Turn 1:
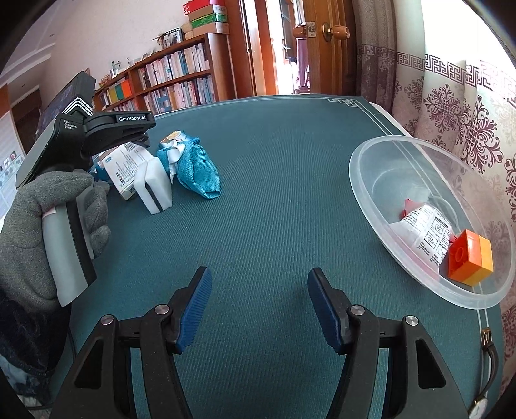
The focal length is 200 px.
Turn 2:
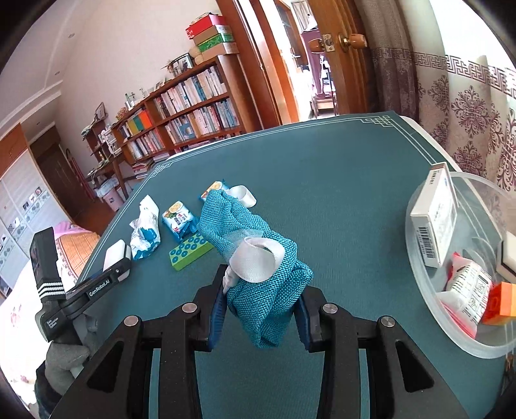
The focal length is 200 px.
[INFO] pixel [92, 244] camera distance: 102.8 cm
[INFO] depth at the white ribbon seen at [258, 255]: 8.5 cm
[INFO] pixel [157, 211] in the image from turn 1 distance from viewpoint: 20.1 cm
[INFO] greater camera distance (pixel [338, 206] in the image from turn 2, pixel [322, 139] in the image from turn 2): pixel [322, 139] in the image from turn 2
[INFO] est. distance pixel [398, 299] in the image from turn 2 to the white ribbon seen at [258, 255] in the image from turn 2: 14.7 cm
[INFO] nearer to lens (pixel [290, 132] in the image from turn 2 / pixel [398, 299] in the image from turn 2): pixel [398, 299] in the image from turn 2
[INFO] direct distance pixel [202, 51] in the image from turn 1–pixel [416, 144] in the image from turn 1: 134.8 cm
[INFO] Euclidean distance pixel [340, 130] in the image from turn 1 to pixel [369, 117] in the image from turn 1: 12.2 cm
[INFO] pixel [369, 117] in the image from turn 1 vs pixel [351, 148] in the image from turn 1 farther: pixel [369, 117] in the image from turn 1
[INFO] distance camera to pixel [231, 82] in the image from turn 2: 101.4 cm
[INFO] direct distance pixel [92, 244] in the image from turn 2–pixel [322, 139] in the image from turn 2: 150.2 cm
